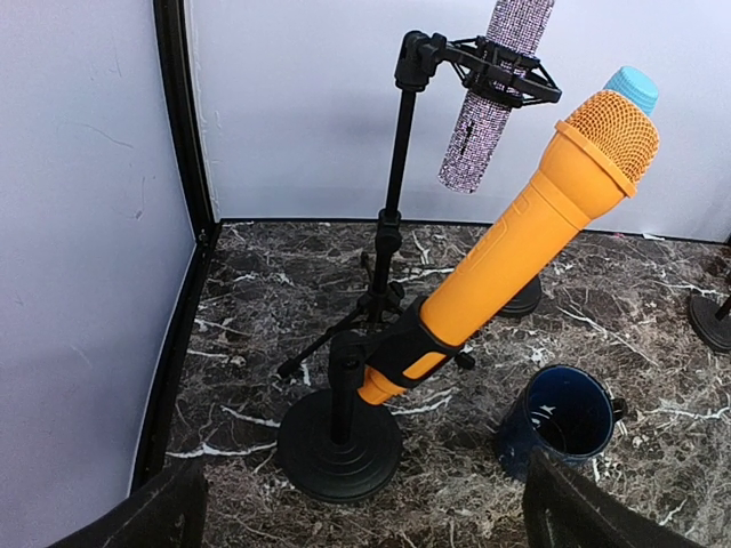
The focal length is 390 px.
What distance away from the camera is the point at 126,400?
0.334 m

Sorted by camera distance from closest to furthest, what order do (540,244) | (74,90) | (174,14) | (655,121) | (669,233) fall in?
1. (540,244)
2. (74,90)
3. (174,14)
4. (655,121)
5. (669,233)

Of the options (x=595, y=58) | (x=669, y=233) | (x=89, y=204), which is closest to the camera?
(x=89, y=204)

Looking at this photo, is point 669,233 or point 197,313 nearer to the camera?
point 197,313

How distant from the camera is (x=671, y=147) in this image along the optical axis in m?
0.516

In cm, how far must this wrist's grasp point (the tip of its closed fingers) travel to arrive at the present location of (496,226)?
14.0

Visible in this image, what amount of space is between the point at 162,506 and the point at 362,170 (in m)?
0.520

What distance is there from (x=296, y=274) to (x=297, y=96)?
9.07 inches

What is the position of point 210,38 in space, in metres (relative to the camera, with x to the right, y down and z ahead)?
(-0.180, -0.293, 0.401)

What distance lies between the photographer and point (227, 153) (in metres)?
0.516

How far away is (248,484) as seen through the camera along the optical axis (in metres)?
0.300

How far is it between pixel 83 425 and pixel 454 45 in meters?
0.422

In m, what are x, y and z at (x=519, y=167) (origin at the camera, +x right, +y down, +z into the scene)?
(0.249, -0.165, 0.549)

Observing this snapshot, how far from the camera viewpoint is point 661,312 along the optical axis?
18.76 inches

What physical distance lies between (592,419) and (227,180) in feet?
1.791

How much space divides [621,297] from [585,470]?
29.6 cm

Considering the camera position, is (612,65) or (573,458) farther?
(612,65)

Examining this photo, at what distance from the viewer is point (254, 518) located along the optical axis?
0.278m

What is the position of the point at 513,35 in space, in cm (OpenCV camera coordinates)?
(11.2, -17.1, 22.9)

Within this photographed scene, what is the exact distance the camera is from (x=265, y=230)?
1.800 ft

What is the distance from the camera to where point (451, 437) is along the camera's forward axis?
344 millimetres

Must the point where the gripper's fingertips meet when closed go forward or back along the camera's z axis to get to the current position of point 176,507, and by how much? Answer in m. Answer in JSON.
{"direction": "back", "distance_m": 0.017}

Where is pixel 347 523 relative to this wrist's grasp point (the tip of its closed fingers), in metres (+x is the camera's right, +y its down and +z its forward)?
(-0.009, 0.152, 0.190)

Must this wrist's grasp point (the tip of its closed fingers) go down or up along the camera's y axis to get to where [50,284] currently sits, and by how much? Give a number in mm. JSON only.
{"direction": "up", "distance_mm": 47}

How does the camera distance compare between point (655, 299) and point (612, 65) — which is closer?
point (612, 65)

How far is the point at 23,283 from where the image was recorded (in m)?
0.196

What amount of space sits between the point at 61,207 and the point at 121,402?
19.7 cm
